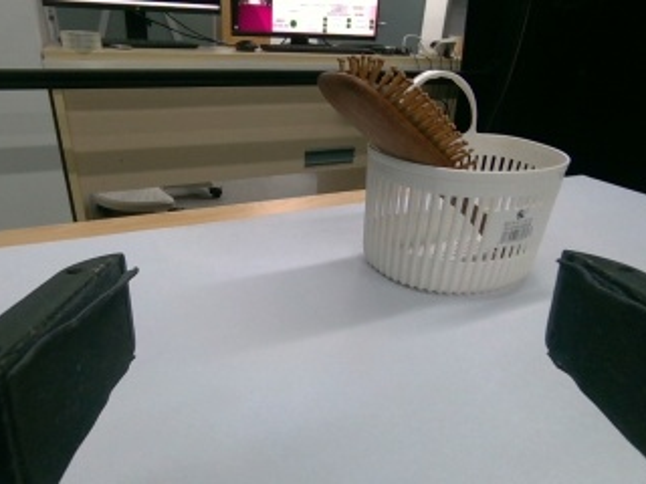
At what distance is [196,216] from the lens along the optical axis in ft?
1.68

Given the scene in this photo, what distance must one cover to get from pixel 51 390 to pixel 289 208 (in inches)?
19.36

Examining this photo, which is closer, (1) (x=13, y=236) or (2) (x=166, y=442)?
(2) (x=166, y=442)

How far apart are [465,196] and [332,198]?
1.016ft

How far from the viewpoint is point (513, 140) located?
1.340 feet

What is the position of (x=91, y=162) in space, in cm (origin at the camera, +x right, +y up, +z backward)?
(-72.0, 24.9, -131.3)

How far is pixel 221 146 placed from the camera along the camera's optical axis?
4.836ft

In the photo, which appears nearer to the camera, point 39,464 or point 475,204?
point 39,464

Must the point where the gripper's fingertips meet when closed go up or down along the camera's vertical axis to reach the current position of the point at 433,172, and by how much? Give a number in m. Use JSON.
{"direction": "up", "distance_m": 0.055}

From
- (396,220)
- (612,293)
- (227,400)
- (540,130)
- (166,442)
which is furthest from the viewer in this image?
(540,130)

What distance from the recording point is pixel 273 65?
138.9 centimetres

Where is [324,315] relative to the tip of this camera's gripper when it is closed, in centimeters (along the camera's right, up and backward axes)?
(-0.2, -4.5, -19.9)

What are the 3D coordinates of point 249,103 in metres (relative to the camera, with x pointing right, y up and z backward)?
(-0.247, 0.461, -1.444)

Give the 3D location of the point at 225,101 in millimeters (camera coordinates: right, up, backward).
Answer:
(-320, 457, -1406)

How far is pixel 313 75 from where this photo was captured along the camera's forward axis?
46.41 inches

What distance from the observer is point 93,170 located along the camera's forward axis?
1.33m

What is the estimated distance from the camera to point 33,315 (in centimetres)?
6.3

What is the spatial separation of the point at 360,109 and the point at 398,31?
508.2 cm

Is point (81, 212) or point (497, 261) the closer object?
point (497, 261)

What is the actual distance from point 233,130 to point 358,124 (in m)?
1.24

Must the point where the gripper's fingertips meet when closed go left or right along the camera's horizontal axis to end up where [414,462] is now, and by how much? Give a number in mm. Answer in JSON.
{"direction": "right", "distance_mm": 41}

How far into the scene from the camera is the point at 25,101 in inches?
44.95

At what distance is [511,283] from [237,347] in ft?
0.76

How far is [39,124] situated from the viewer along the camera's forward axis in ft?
3.86

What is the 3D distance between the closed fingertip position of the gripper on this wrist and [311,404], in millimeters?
146

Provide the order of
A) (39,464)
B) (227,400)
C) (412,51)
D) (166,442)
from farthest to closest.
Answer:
(412,51) > (227,400) > (166,442) > (39,464)

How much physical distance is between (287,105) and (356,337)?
1339mm
